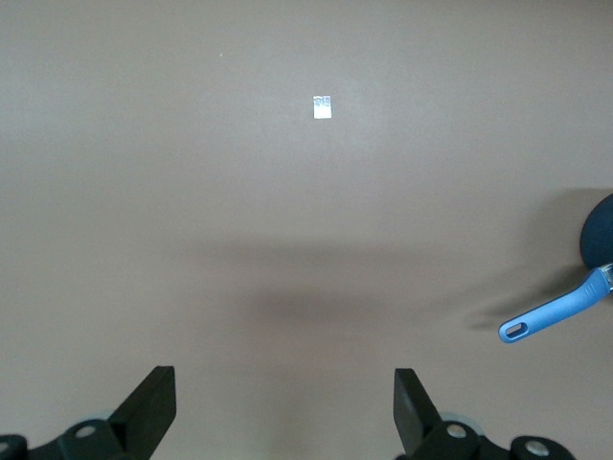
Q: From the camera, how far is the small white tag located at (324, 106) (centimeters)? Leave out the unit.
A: 53.1
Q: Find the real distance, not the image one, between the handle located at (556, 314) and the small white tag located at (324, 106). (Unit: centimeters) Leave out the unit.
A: 41.3
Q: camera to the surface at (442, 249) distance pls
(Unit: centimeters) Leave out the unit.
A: 56.0
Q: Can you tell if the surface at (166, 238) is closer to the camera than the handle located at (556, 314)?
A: No.
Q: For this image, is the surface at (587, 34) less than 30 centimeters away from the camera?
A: No.
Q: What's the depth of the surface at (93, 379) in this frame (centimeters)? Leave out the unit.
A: 62.6
